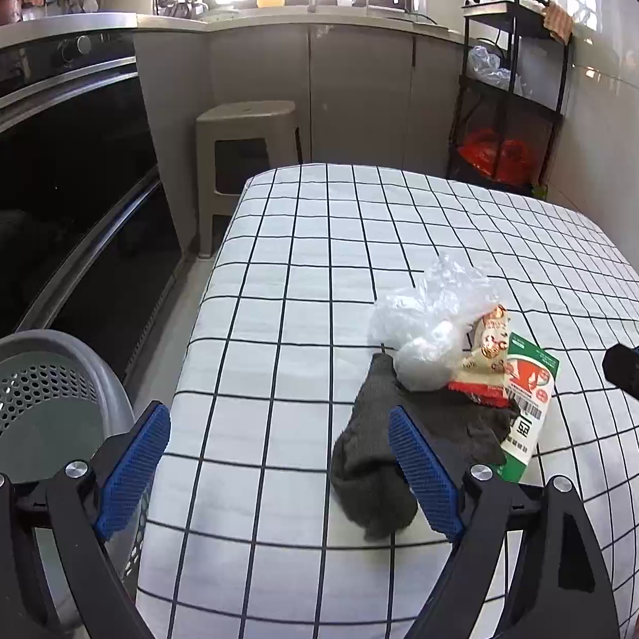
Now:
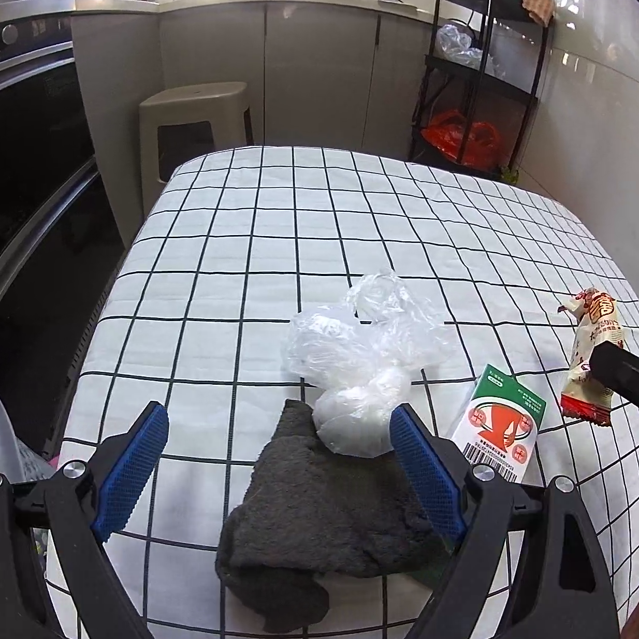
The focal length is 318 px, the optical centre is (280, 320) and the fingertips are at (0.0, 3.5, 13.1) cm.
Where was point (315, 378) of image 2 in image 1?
[392, 340]
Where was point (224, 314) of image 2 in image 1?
[317, 296]
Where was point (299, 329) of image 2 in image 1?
[377, 307]
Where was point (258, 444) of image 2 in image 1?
[352, 388]
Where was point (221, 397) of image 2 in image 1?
[321, 355]
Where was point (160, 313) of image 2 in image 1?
[262, 294]
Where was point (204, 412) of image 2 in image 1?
[308, 366]
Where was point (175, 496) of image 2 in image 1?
[286, 430]
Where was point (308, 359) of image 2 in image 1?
[387, 327]
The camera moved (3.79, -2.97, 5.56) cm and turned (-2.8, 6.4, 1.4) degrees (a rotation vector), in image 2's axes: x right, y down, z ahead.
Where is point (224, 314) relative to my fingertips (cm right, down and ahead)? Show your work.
Match in image 1: (317, 296)
Lens distortion: small
With the camera's turn undone = (317, 296) rotated by (2.8, -6.4, -1.4) degrees = (281, 280)
Disparity in x = 281 - 224 = 57 px
Pixels from centre = 281 - 280 = 1 px
Depth = (focal length × move right - pixels from centre × move ahead) / disparity = (318 × 3.79 - 1 × 5.56) / 57 = (1205.22 - 5.56) / 57 = 1199.66 / 57 = 21.0 cm
Right of the camera = (x - centre x) × depth / focal length = (224 - 280) × 21.0 / 318 = -3.7 cm
Down from the camera = (y - centre y) × depth / focal length = (314 - 320) × 21.0 / 318 = -0.4 cm
From the fingertips = (right, down, depth) - fingertips = (-3.7, -0.4, 21.0) - (0.0, 3.5, 13.1) = (-3.7, -3.9, 7.9) cm
Is that point where the fingertips would close? no
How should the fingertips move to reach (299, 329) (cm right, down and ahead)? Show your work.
Match in image 1: (377, 307)
Lens distortion: too large to triangulate
Depth by eye ≈ 16.6 cm
Right of the camera = (x - centre x) × depth / focal length = (299 - 280) × 16.6 / 318 = 1.0 cm
Down from the camera = (y - centre y) × depth / focal length = (329 - 320) × 16.6 / 318 = 0.5 cm
From the fingertips = (right, down, depth) - fingertips = (1.0, 0.5, 16.6) - (0.0, 3.5, 13.1) = (1.0, -3.0, 3.5) cm
Is that point where the fingertips would close? no
